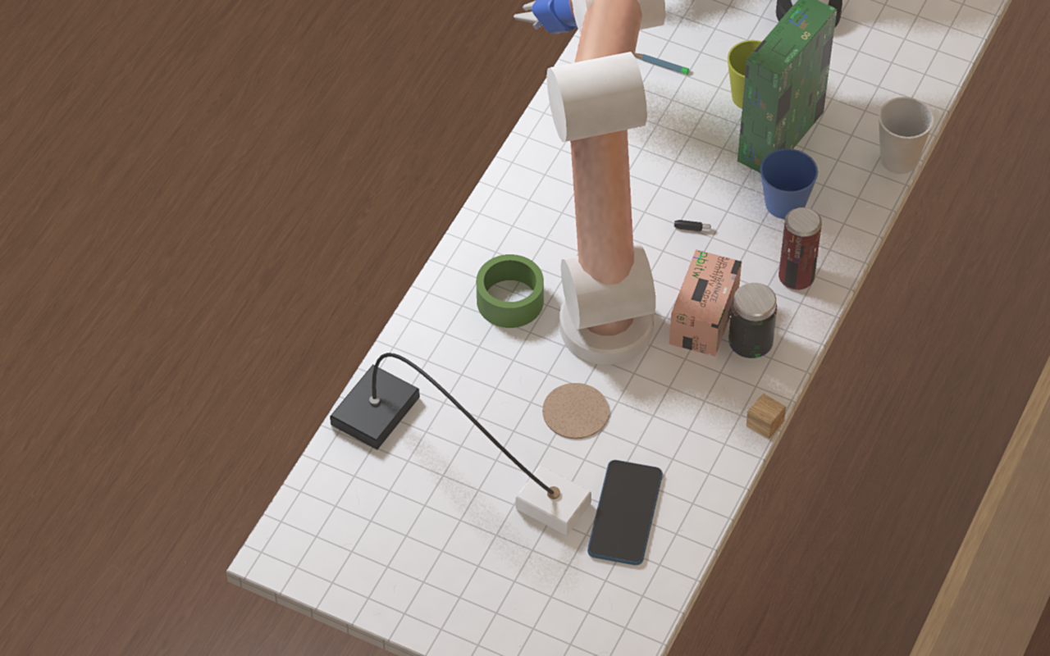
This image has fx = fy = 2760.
For the log: distance between the coaster at (575, 411) and the plug at (691, 225)?

approx. 0.37 m

Estimate how far from the lens the coaster at (575, 411) is.

approx. 3.88 m

From where the camera stands, is the cube at (765, 416) or point (216, 471) closer?

the cube at (765, 416)

I'd like to know which is nearer the camera: point (300, 646) or point (481, 276).

point (481, 276)

Could you estimate how far the jar at (752, 321) is from the camera?

approx. 3.87 m

